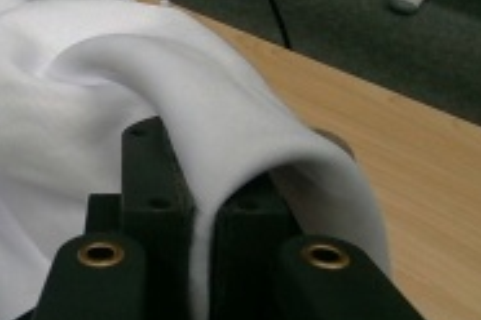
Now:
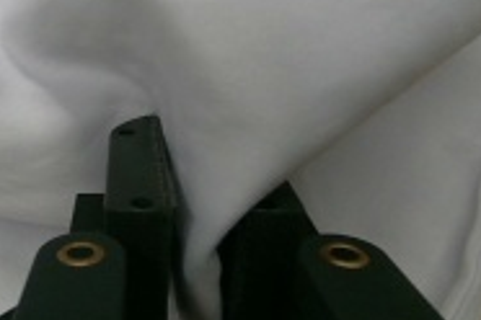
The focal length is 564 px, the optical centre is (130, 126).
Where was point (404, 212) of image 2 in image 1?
out of view
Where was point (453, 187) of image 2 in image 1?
out of view
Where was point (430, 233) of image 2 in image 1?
out of view
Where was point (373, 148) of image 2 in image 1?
out of view
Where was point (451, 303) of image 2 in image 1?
out of view
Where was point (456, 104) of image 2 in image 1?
out of view
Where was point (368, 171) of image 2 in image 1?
out of view
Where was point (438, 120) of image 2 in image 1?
out of view
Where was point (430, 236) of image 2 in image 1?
out of view
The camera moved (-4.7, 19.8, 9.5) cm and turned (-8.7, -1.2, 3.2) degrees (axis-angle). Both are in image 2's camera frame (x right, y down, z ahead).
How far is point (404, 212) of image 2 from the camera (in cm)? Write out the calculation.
Match in image 1: out of view, so can't triangulate
Estimated depth ~ 9.4 cm
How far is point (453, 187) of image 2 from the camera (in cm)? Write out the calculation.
Match in image 1: out of view, so can't triangulate
Estimated depth ~ 9.5 cm
